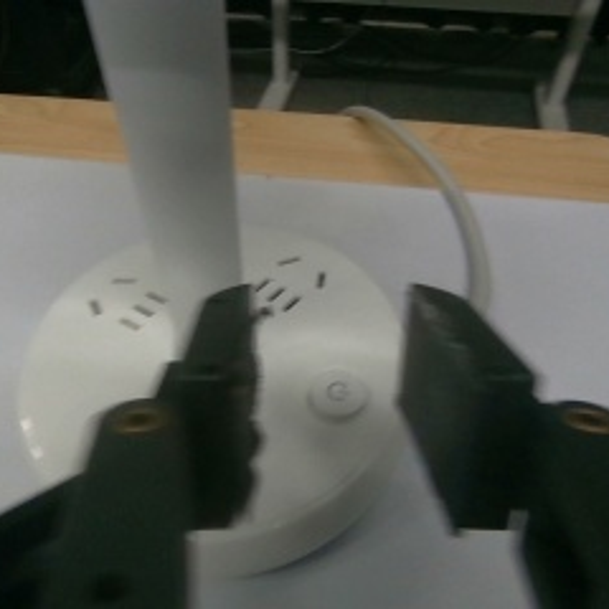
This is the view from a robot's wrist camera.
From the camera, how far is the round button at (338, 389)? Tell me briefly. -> The depth is 15.5 centimeters.
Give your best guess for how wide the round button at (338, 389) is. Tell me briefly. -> Something like 1.6 centimeters.
